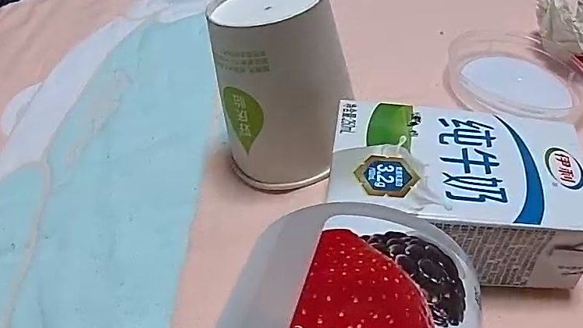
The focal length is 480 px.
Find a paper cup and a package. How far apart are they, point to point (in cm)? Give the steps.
Paper cup: pixel (284, 80), depth ~ 19.0 cm
Package: pixel (510, 187), depth ~ 17.4 cm
Difference in the image plane ~ 9.8 cm
Depth difference = 19.0 - 17.4 = 1.6 cm
Distance = sqrt(difference in the image plane**2 + depth difference**2) = sqrt(9.8**2 + 1.6**2) = 9.9 cm
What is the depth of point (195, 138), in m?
0.25
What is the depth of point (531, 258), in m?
0.17
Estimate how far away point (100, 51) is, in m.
0.31
